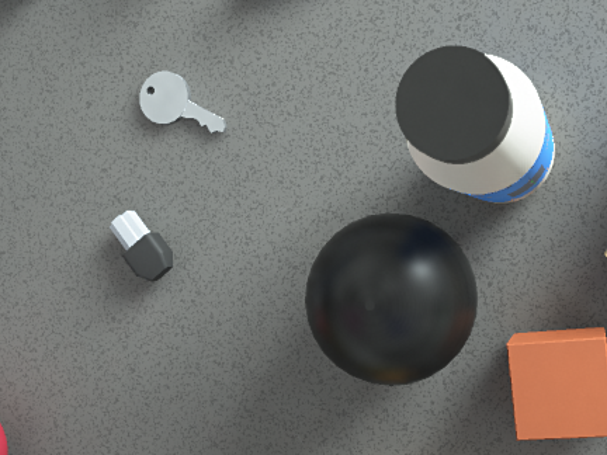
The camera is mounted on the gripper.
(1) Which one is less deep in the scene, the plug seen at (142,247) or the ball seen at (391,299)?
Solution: ball
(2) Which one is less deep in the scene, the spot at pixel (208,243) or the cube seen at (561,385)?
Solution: cube seen at (561,385)
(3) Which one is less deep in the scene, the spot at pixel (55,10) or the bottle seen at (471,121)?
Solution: bottle seen at (471,121)
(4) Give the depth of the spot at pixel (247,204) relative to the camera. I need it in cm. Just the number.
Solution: 38.2
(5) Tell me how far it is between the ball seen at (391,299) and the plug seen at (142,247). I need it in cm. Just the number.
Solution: 13.9
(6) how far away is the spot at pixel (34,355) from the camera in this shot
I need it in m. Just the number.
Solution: 0.417
